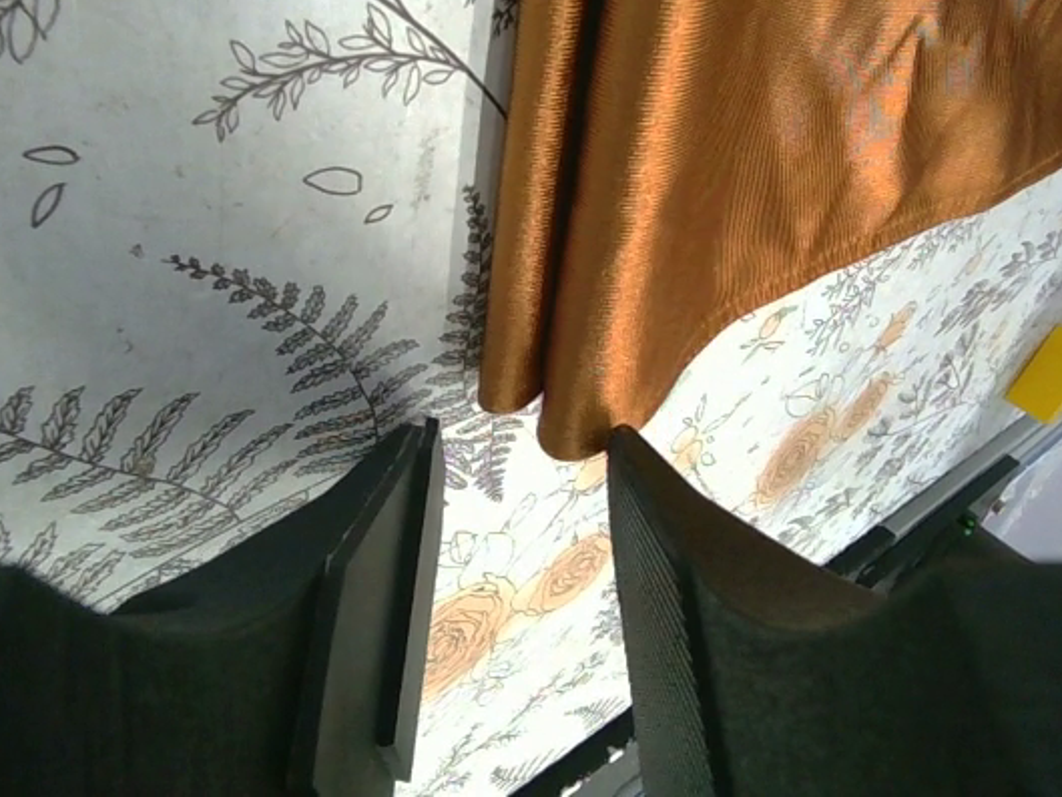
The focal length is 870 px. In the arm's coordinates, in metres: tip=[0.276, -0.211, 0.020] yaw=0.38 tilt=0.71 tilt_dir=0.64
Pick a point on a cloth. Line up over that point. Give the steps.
Cloth: pixel (834, 15)
Going straight down, the gripper lands at: (493, 412)
Offset right in the image ≈ 0.083 m
Offset up in the image ≈ 0.052 m
Image right, in the arm's axes = (cos(yaw), sin(yaw)) = (cos(0.38), sin(0.38)) = (0.929, 0.371)
Image up, in the arm's axes = (-sin(yaw), cos(yaw)) = (-0.371, 0.929)
Move = offset right × image right + offset up × image up = 0.083 × (0.929, 0.371) + 0.052 × (-0.371, 0.929) = (0.058, 0.079) m
New position = tip + move = (0.276, -0.211) + (0.058, 0.079) = (0.334, -0.132) m
Distance to move = √(0.058² + 0.079²) = 0.098 m
Lined up before the move (within 0.02 m)? 0.098 ≥ 0.02, so no
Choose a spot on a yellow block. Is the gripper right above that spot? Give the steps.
Yellow block: pixel (1058, 370)
Going straight down, the gripper lands at: (493, 412)
Offset right in the image ≈ 0.376 m
Offset up in the image ≈ -0.207 m (as if seen from straight overhead; perspective puts the point's pixel above the landing spot)
Image right, in the arm's axes = (cos(yaw), sin(yaw)) = (cos(0.38), sin(0.38)) = (0.929, 0.371)
Image up, in the arm's axes = (-sin(yaw), cos(yaw)) = (-0.371, 0.929)
Move = offset right × image right + offset up × image up = 0.376 × (0.929, 0.371) + (-0.207) × (-0.371, 0.929) = (0.426, -0.053) m
New position = tip + move = (0.276, -0.211) + (0.426, -0.053) = (0.702, -0.264) m
Distance to move = √(0.426² + (-0.053)²) = 0.429 m
Lined up (within 0.02 m)? 0.429 ≥ 0.02, so no
